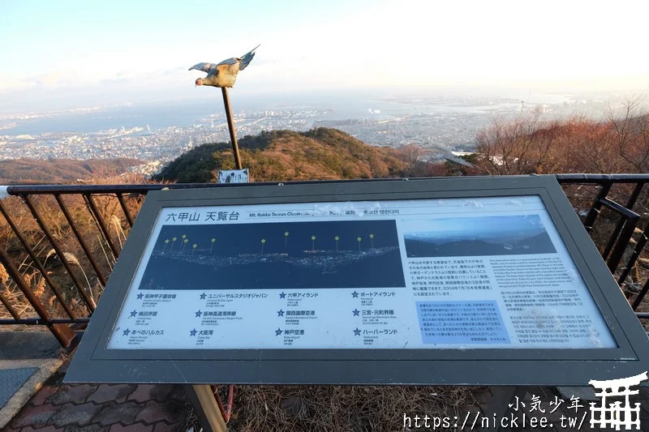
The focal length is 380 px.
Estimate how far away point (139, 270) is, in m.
0.942
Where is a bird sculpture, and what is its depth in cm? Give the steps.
Position in the image: (224, 70)
Edges: (195, 82), (259, 45)
Apparent size = √((259 − 195)² + (82 − 45)²) = 74 px
Real size ≈ 32.6 cm
Depth = focal length × real size / apparent size = 380 × 32.6 / 74 = 167.4 cm
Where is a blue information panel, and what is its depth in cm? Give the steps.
Position in the image: (358, 276)
Edges: (131, 284), (582, 280)
Apparent size = √((582 − 131)² + (284 − 280)²) = 451 px
Real size ≈ 106.3 cm
Depth = focal length × real size / apparent size = 380 × 106.3 / 451 = 89.6 cm
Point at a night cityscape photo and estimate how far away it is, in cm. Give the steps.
Position in the image: (276, 257)
Edges: (149, 259), (400, 254)
Apparent size = √((400 − 149)² + (259 − 254)²) = 251 px
Real size ≈ 62.3 cm
Depth = focal length × real size / apparent size = 380 × 62.3 / 251 = 94.3 cm
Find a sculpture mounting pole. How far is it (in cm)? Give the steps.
Position in the image: (231, 128)
Edges: (224, 87), (239, 168)
Apparent size = √((239 − 224)² + (168 − 87)²) = 82 px
Real size ≈ 37.7 cm
Depth = focal length × real size / apparent size = 380 × 37.7 / 82 = 174.7 cm
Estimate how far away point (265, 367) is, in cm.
80.2
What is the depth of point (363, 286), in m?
0.875
